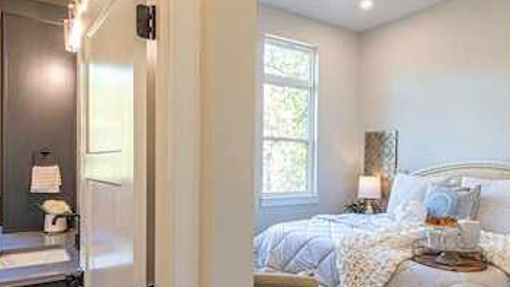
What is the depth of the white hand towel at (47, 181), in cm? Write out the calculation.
Opposite edges: (30, 179), (61, 179)
Actual size ≈ 23.0 cm
Apparent size = 61 - 30 = 31 px
Focal length ≈ 370 px
Depth = focal length · actual size / apparent size = 370 · 23.0 / 31 = 274.5 cm
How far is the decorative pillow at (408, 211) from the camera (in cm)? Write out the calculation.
Opposite edges: (394, 213), (426, 213)
Actual size ≈ 29.3 cm
Apparent size = 426 - 394 = 32 px
Depth = focal length · actual size / apparent size = 370 · 29.3 / 32 = 338.8 cm
